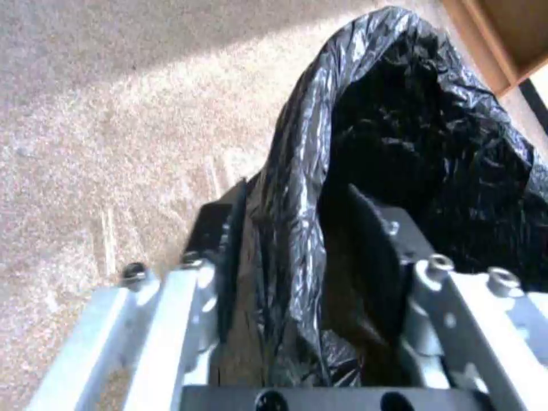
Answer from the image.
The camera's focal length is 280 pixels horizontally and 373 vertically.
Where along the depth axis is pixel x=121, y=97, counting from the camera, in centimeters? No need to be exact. Its depth is about 37 centimeters.
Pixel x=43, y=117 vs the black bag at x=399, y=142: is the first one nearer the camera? No
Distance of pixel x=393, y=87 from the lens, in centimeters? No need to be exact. Pixel x=393, y=87 sits about 17 centimeters away.
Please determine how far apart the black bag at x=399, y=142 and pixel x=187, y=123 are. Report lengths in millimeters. About 302 millimeters apart.
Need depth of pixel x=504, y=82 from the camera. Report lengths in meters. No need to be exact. Pixel x=504, y=82 sits about 1.11 meters away.
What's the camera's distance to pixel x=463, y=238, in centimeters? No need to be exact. Depth: 21 centimeters.
